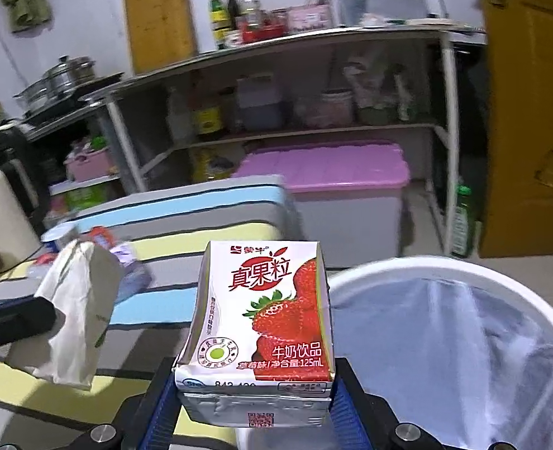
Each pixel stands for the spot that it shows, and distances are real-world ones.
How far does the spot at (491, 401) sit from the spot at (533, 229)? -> My estimate is 958 mm.
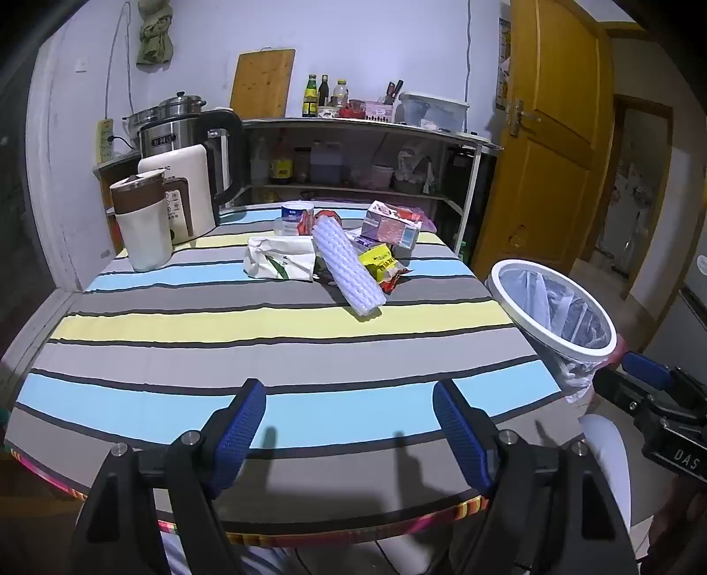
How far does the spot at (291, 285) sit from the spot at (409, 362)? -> My estimate is 160 mm.
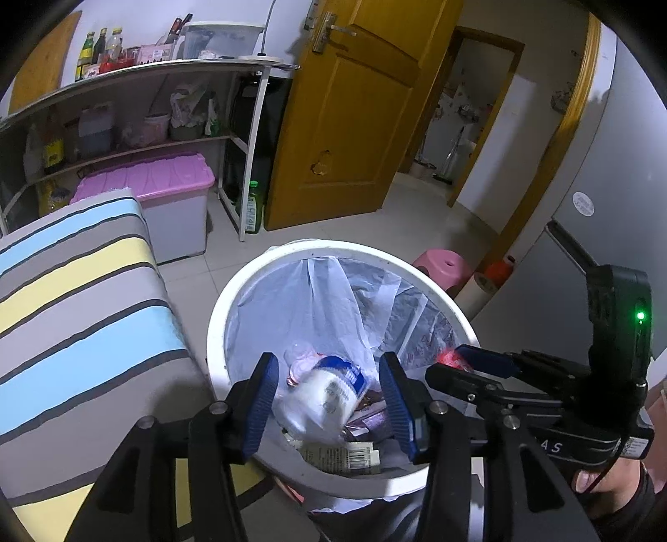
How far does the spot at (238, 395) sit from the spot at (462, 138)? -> My estimate is 3920 mm.
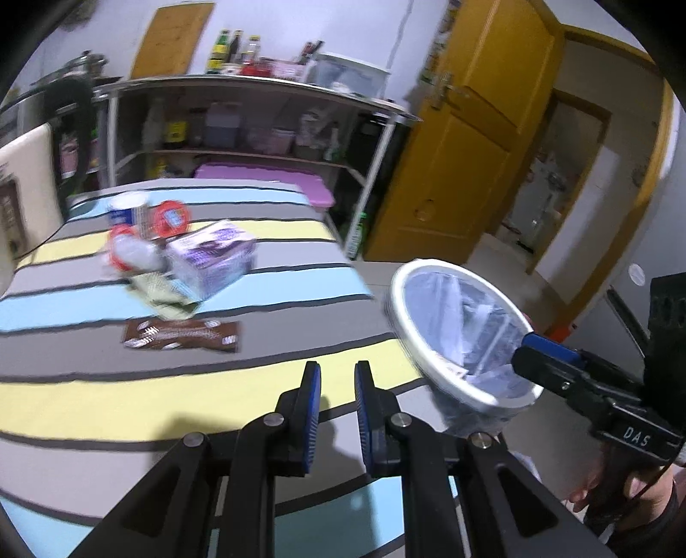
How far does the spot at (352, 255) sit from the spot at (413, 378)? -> My estimate is 1058 mm.
